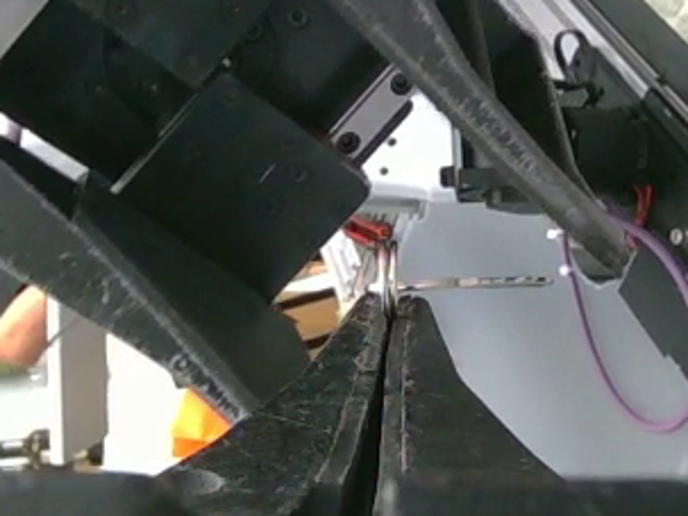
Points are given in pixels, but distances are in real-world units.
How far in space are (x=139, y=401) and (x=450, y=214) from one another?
207.7 cm

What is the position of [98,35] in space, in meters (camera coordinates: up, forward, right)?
(0.050, 0.202, -0.054)

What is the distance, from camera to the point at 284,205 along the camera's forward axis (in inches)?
8.46

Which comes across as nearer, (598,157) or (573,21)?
(598,157)

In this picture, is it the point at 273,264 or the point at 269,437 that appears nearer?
the point at 269,437

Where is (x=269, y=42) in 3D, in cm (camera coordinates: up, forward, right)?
(4.9, 20.3, -1.7)

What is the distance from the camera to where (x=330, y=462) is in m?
0.080

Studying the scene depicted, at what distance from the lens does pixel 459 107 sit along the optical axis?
0.507 feet

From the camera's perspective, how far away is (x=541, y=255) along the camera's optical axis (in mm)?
722

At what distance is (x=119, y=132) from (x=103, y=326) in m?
0.054

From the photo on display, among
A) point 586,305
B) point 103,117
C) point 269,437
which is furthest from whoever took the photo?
point 586,305

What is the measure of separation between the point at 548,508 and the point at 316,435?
0.183 feet

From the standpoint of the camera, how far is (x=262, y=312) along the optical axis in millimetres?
211

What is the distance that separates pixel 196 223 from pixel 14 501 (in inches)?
7.04

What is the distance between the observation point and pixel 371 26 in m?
0.159

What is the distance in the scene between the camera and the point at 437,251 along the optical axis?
911 millimetres

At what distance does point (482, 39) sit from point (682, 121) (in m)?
0.440

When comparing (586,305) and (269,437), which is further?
(586,305)

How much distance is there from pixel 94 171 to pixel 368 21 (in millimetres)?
82

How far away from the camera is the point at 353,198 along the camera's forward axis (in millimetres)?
218

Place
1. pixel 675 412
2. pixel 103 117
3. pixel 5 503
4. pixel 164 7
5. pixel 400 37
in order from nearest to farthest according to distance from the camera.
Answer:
pixel 5 503
pixel 400 37
pixel 164 7
pixel 103 117
pixel 675 412

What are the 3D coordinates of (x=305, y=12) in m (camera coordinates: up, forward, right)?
(0.056, 0.201, -0.009)

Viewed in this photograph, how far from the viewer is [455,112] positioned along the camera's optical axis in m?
0.155
